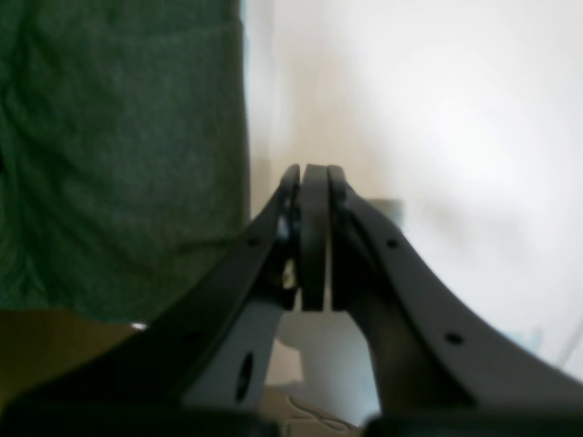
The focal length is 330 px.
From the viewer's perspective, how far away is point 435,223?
0.154m

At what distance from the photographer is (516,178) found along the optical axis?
0.138 meters

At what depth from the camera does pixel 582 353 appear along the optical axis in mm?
146

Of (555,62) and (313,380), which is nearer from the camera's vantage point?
(555,62)

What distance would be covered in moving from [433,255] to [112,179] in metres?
0.168

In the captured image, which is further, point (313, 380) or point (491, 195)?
point (313, 380)

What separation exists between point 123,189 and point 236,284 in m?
0.135

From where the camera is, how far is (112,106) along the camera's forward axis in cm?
17.3

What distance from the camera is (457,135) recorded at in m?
0.142

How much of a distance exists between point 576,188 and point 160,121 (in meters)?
0.192

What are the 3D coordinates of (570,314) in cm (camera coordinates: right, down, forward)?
(13.1, 4.5, 14.4)

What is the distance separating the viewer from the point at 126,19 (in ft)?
0.542

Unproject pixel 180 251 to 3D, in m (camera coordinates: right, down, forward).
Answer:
(-0.058, 0.017, 0.181)

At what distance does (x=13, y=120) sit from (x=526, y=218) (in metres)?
0.271

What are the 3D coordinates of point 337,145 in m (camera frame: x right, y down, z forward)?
(0.023, -0.036, 0.161)

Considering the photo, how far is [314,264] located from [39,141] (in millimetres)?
181

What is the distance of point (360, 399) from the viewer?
19.0 centimetres

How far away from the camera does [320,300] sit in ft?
0.321

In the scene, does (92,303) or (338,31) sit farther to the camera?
(92,303)

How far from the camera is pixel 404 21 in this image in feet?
0.456

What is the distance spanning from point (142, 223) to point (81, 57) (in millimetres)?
86
